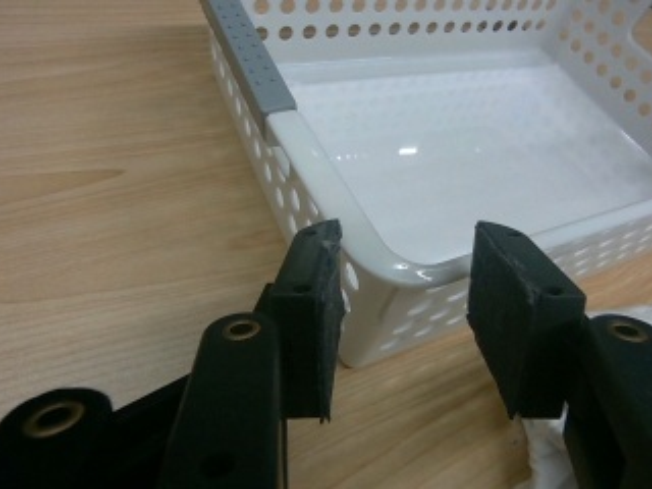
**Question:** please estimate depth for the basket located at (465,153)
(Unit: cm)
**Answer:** 26.0 cm, roughly.

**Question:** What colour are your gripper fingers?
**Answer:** Black

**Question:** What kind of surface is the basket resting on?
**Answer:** A wood-grain surface

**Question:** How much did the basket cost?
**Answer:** I can't tell from the photo

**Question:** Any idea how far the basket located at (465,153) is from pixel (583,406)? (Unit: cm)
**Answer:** I get 21.4 cm.

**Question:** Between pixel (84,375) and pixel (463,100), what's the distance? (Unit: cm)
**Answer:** The distance is about 26.0 cm.

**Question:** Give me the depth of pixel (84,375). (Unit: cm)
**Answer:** Roughly 16.0 cm from the viewpoint.

